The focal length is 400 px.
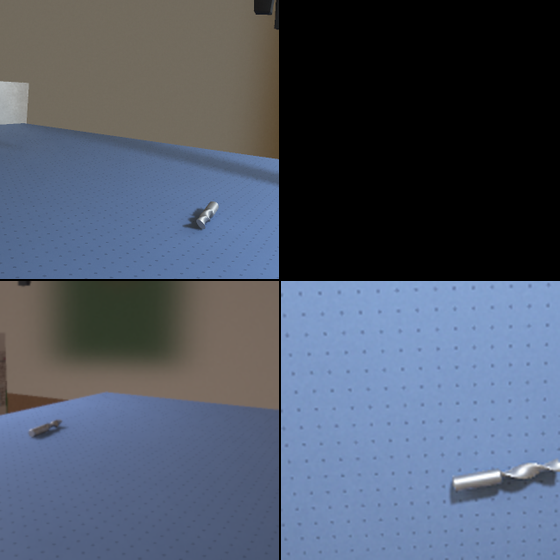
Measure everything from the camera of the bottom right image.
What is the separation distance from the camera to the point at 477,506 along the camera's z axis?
0.325 meters

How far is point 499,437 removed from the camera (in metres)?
0.314

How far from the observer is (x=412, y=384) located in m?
0.309

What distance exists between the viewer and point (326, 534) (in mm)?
332
